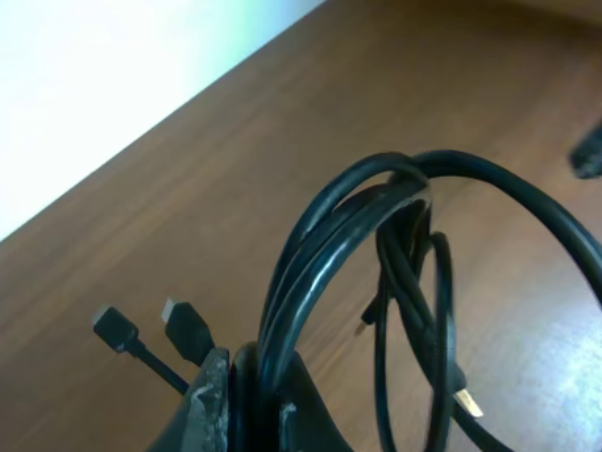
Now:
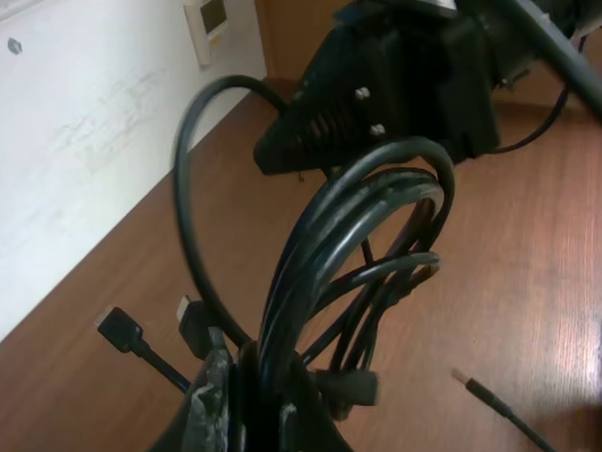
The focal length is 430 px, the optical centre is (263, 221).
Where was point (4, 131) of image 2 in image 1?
out of view
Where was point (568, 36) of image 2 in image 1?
moved
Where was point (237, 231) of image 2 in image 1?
[319, 143]
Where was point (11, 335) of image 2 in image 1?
[52, 207]
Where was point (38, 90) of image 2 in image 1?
out of view
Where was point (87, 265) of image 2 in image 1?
[142, 147]
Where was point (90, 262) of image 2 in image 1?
[146, 144]
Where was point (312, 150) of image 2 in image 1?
moved
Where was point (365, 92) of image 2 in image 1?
moved
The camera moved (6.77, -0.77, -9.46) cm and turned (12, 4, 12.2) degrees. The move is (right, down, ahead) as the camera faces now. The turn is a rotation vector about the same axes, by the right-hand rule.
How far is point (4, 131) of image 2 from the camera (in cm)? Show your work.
Match in image 1: out of view, so can't triangulate
Depth ≈ 56.6 cm
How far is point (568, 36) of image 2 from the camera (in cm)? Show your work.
Match in image 1: it moved, so can't triangulate
Depth ≈ 20.1 cm
